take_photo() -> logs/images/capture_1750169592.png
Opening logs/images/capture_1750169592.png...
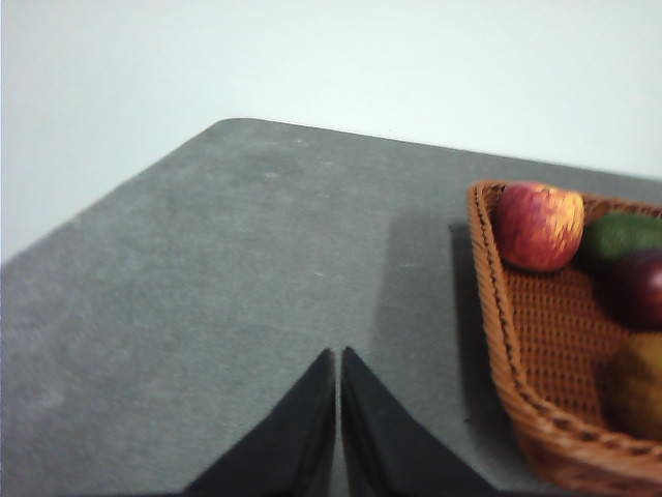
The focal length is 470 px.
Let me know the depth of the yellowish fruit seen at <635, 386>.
~24.7 centimetres
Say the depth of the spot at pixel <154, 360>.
~28.0 centimetres
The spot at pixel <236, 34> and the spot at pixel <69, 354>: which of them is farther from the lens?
the spot at pixel <236, 34>
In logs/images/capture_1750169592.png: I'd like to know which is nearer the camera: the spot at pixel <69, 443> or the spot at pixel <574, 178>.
the spot at pixel <69, 443>
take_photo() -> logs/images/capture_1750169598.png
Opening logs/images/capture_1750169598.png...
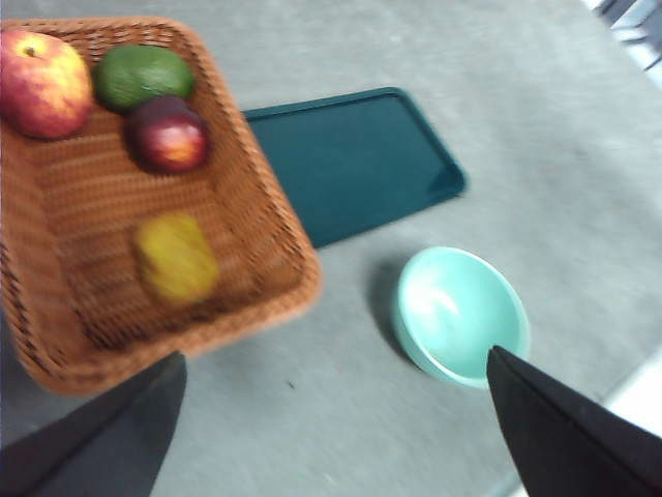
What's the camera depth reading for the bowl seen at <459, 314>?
~46.0 centimetres
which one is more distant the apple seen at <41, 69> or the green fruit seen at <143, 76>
the green fruit
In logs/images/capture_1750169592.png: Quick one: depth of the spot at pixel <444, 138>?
~69.9 centimetres
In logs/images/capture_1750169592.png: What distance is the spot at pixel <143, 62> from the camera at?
~69.7 centimetres
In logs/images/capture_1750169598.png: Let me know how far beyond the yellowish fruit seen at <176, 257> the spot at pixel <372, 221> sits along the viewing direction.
~14.9 centimetres
